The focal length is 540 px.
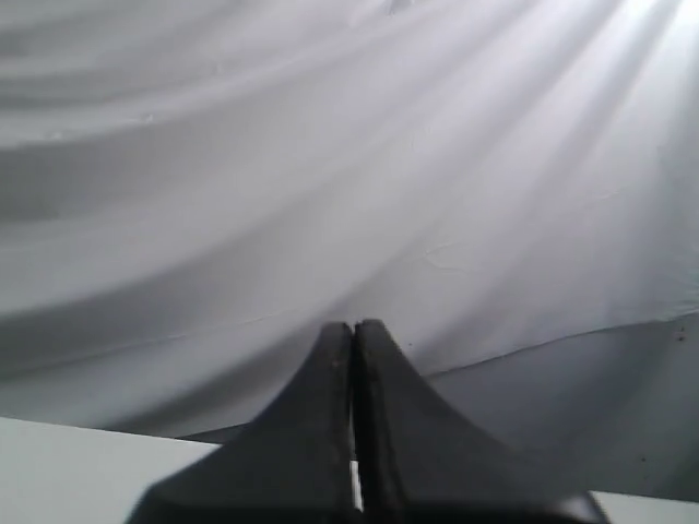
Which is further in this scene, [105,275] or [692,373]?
[692,373]

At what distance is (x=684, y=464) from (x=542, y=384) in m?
0.352

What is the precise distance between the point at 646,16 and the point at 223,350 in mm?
905

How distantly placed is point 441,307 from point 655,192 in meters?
0.424

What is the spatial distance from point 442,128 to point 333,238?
262 mm

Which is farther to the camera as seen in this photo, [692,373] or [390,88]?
[692,373]

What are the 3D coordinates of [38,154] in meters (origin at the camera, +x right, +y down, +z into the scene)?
(-0.500, -0.135, 0.880)

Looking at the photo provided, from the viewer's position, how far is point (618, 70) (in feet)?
2.980

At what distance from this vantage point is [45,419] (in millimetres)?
937

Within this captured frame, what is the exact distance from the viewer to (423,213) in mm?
930

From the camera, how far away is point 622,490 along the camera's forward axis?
3.586ft

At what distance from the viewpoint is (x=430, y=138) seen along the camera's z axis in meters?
0.906

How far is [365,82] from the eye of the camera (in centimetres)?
88.2

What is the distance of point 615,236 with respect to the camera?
38.03 inches

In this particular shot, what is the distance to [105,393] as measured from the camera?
37.00 inches

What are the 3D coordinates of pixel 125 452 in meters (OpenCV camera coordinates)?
(-0.279, 0.269, 0.680)

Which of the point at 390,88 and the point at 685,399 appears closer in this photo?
the point at 390,88

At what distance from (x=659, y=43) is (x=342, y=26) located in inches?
20.76

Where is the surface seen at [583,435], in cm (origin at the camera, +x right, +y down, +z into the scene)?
(46.0, 38.4, 105.9)

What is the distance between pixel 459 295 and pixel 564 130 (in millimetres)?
335

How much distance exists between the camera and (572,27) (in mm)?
885
